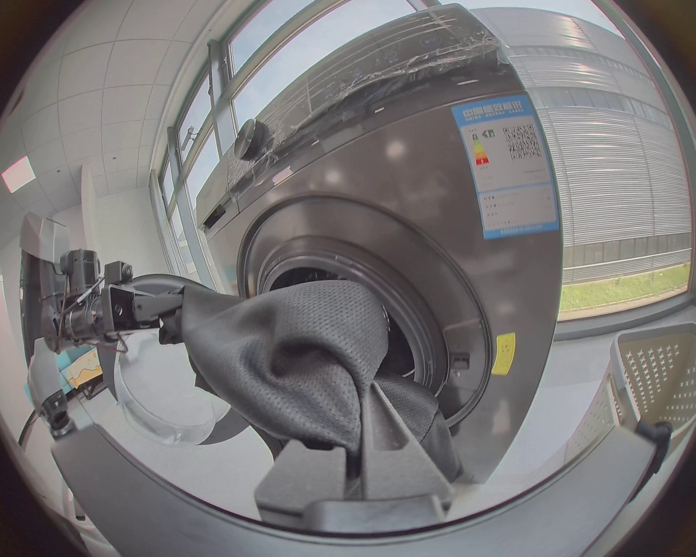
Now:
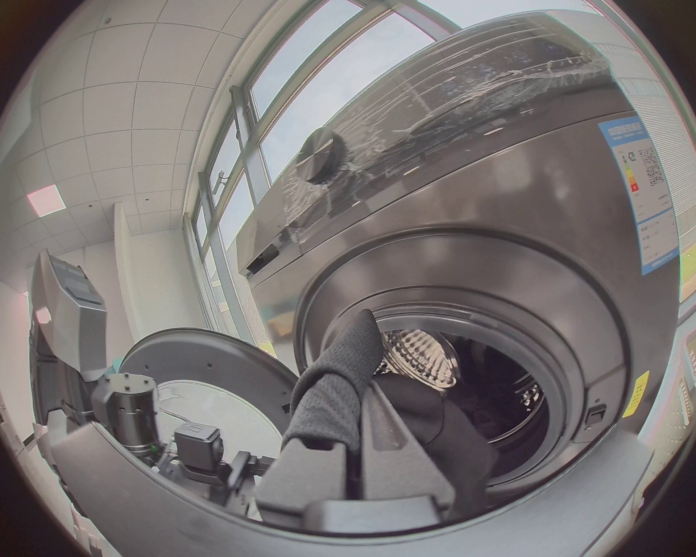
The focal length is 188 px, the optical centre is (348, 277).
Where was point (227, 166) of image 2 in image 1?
[197, 121]
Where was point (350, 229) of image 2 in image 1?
[266, 194]
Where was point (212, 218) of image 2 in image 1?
[180, 174]
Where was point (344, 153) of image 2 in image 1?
[264, 138]
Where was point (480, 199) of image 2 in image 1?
[337, 175]
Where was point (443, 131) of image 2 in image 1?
[317, 127]
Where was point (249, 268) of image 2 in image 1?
[205, 223]
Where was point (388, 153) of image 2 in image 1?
[285, 143]
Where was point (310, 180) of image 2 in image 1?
[241, 158]
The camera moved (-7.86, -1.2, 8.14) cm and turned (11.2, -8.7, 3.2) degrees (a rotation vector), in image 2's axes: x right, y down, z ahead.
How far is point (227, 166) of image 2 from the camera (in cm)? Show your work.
In image 1: (197, 121)
Lens distortion: too large to triangulate
Estimated depth ≈ 168.1 cm
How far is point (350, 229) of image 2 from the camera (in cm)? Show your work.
In image 1: (266, 194)
Lens distortion: too large to triangulate
Estimated depth ≈ 17.7 cm
